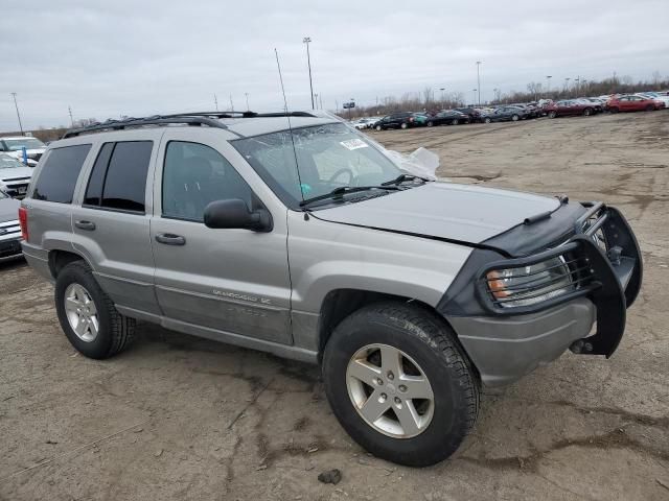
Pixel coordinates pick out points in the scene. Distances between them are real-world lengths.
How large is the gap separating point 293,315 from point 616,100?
51.2 m

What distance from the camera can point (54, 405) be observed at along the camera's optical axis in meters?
3.99

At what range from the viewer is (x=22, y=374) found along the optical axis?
15.0 feet

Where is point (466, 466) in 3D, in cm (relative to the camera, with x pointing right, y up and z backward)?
(70, -115, -298)

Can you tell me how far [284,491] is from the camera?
2.90 metres

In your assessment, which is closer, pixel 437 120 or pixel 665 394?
pixel 665 394

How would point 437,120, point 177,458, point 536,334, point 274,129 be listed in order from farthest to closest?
point 437,120 > point 274,129 > point 177,458 > point 536,334

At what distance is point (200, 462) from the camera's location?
10.4 ft

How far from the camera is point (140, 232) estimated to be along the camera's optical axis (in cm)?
394

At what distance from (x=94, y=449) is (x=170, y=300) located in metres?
1.03

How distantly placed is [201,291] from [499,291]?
192 centimetres

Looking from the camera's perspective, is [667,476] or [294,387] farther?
[294,387]

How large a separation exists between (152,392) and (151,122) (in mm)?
1984

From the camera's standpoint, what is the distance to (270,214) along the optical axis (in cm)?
324

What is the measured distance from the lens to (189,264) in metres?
3.66

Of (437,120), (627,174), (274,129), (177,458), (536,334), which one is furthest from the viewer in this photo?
(437,120)

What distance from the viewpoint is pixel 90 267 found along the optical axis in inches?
176

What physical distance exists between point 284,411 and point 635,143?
70.3 ft

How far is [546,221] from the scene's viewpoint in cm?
309

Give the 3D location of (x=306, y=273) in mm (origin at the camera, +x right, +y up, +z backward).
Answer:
(-153, -130, -3107)

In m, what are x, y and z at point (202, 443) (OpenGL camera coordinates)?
(-0.79, -1.16, -3.37)

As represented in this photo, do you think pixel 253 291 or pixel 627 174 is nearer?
pixel 253 291

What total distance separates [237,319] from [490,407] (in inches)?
66.3
